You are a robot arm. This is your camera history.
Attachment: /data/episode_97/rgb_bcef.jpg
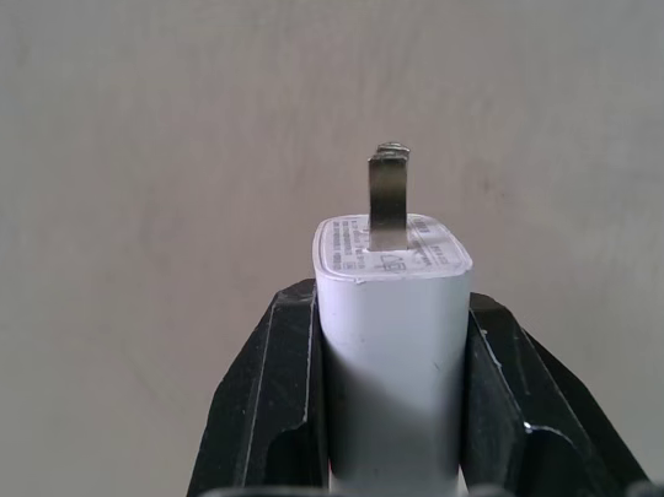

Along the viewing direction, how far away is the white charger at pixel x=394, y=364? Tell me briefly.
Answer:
I'd estimate 7.0 cm.
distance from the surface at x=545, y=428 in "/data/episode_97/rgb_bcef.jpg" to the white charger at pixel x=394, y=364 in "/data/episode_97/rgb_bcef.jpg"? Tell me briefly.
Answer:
It's about 2.1 cm.
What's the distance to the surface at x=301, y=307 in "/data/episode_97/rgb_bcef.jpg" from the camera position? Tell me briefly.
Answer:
About 7.9 cm.
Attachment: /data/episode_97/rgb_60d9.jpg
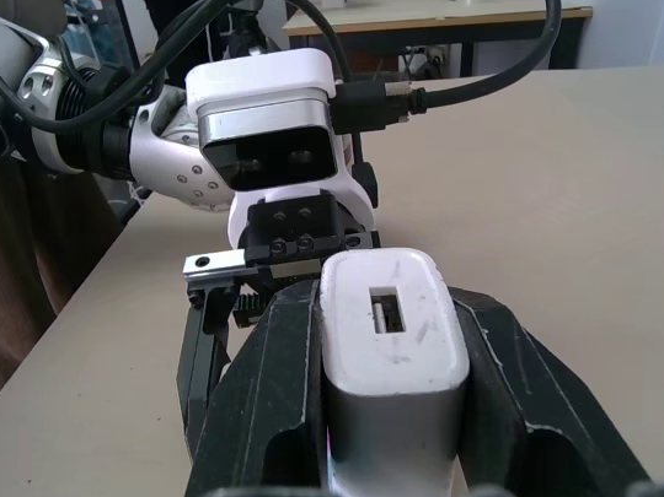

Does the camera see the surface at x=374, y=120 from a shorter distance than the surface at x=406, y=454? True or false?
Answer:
False
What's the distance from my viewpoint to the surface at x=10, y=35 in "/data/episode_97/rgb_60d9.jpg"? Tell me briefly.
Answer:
Estimated at 25.9 cm.
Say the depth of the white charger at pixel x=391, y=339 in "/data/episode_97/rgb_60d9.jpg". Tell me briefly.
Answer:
7.4 cm, roughly.
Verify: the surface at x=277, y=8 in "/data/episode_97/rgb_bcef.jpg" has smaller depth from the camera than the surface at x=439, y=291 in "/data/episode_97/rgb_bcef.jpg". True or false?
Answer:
False
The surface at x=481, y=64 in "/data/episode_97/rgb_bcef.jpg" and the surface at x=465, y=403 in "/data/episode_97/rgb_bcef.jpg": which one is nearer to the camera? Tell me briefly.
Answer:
The surface at x=465, y=403 in "/data/episode_97/rgb_bcef.jpg" is nearer.
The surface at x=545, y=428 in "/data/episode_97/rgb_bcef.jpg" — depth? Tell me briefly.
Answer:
The camera is 6.0 cm from the surface at x=545, y=428 in "/data/episode_97/rgb_bcef.jpg".
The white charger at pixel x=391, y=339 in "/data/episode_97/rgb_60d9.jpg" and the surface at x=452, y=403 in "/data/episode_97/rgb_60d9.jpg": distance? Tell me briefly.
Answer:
That's roughly 1.3 cm.
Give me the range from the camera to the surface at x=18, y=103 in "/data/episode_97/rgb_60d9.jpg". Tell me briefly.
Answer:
Roughly 23.2 cm.
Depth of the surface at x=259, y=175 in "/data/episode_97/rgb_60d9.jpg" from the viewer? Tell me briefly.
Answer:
16.1 cm from the camera.
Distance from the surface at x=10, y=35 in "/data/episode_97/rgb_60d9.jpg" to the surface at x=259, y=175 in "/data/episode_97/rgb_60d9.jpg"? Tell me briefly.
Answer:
The distance is about 19.8 cm.
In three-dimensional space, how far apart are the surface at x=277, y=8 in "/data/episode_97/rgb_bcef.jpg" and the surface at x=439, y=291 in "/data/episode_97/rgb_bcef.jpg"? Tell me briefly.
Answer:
About 8.2 cm apart.
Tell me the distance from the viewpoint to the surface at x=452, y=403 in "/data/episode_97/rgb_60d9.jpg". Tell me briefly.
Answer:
Estimated at 6.9 cm.
